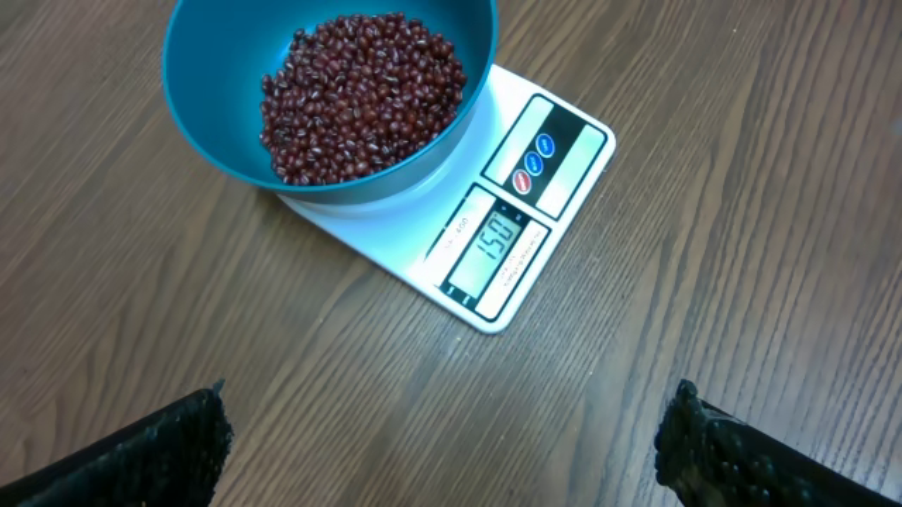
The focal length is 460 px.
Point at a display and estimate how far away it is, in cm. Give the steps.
Position in the image: (484, 255)
Edge pixels: (462, 291), (506, 219)
Apparent size = √((506 - 462)² + (291 - 219)²) = 84 px
True size ≈ 5.1 cm
Depth = focal length × true size / apparent size = 460 × 5.1 / 84 = 27.9 cm
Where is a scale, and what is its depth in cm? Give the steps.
Position in the image: (461, 234)
Edge pixels: (388, 270), (511, 71)
Apparent size = √((511 - 388)² + (270 - 71)²) = 234 px
True size ≈ 15.2 cm
Depth = focal length × true size / apparent size = 460 × 15.2 / 234 = 29.9 cm
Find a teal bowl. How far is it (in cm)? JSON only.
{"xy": [227, 42], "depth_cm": 26.0}
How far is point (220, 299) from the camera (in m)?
0.30
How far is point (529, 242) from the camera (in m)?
0.28
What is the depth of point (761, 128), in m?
0.30
